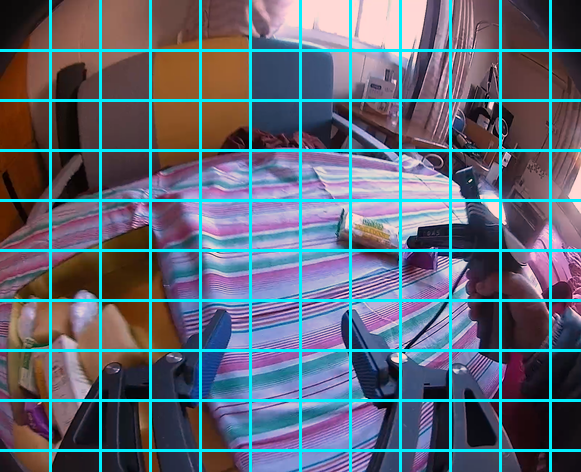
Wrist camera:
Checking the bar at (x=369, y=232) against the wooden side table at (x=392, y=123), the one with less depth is the bar.
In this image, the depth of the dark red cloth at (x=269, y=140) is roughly 0.579 m.
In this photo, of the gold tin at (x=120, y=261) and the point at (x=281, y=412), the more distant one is the gold tin at (x=120, y=261).
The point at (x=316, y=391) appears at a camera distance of 0.179 m.
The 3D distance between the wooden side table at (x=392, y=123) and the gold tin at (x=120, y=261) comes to 1.202 m.
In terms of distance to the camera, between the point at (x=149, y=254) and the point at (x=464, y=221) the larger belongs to the point at (x=464, y=221).
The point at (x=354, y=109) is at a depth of 0.983 m.
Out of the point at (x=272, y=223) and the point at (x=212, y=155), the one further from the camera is the point at (x=212, y=155).
